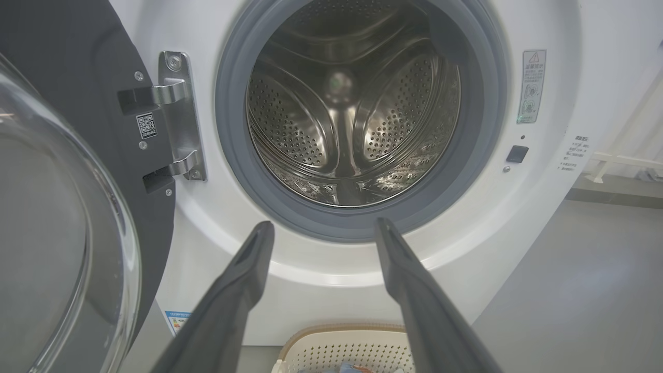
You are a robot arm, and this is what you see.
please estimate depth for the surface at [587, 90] 26.0 cm.
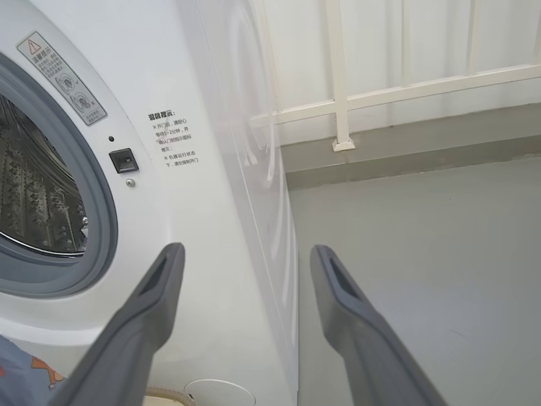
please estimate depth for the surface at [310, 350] 58.1 cm.
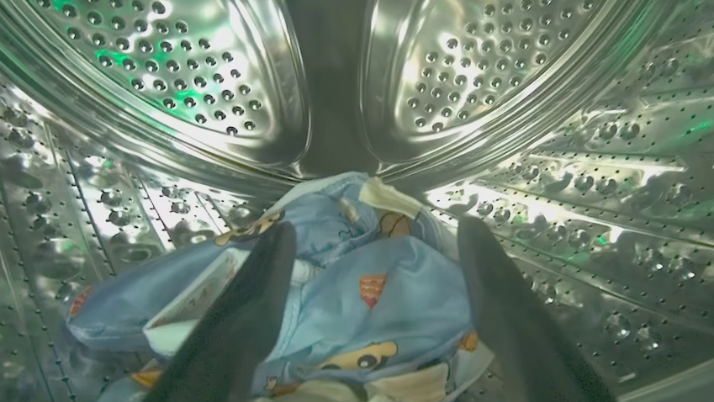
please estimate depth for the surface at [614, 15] 26.0 cm.
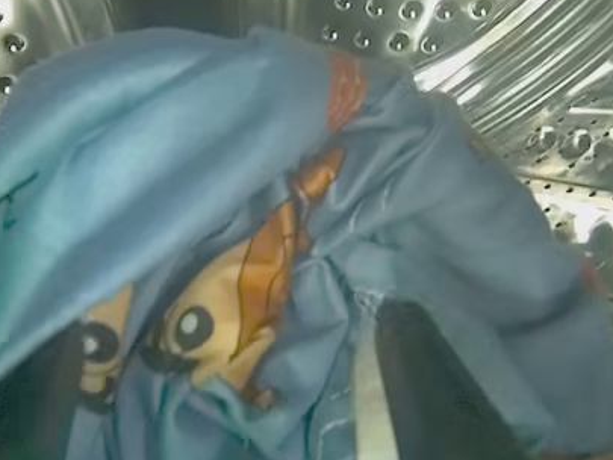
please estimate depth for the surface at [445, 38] 32.1 cm.
